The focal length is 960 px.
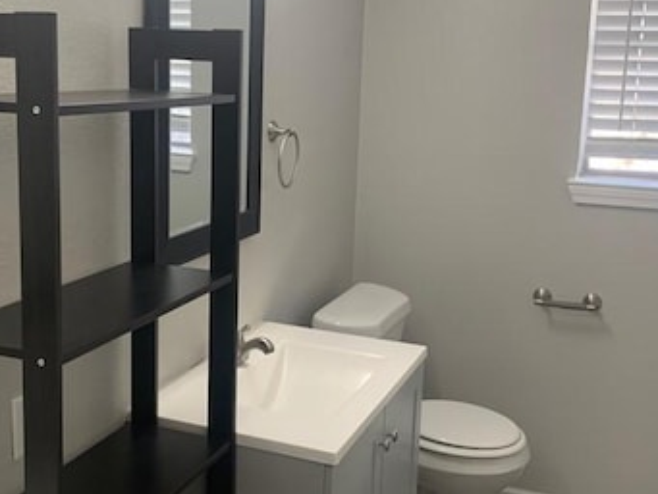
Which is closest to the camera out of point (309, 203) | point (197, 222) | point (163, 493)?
point (163, 493)

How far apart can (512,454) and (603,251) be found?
2.49 feet

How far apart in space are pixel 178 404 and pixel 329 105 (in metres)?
1.33

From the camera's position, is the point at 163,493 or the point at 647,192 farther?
the point at 647,192

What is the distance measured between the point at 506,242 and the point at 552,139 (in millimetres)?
379

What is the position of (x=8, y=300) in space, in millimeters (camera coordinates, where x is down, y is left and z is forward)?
(96, 576, 1689)

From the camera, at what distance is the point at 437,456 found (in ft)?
9.72

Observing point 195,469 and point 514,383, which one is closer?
point 195,469

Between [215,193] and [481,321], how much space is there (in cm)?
177

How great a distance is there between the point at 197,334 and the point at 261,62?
29.4 inches

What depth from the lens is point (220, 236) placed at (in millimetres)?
1913

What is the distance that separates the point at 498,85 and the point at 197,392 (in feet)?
5.32

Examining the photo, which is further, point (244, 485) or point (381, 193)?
point (381, 193)

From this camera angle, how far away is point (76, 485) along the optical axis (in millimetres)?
1770

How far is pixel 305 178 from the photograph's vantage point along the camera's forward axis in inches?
119

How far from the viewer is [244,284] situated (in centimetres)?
264

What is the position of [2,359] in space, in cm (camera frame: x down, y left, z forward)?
(20, 58, 168)

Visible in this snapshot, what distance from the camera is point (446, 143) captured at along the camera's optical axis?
337 cm

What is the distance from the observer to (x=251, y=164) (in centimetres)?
260

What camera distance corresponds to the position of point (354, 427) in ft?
6.80

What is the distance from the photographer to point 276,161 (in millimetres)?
2786

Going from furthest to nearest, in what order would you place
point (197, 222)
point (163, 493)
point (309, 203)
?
point (309, 203)
point (197, 222)
point (163, 493)

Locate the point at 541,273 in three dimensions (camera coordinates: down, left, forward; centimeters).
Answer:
(9, -72, 335)
